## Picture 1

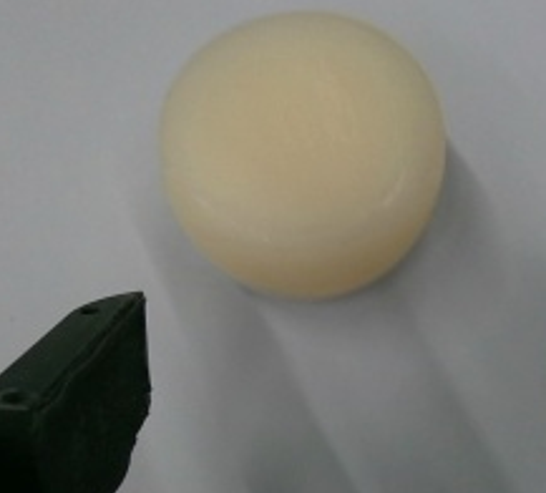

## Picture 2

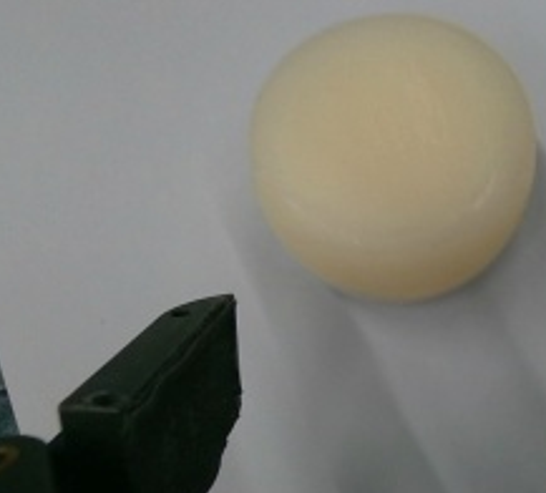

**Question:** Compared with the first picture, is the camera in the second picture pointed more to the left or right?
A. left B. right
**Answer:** A. left

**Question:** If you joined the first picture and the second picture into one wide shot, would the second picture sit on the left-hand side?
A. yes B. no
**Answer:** A. yes

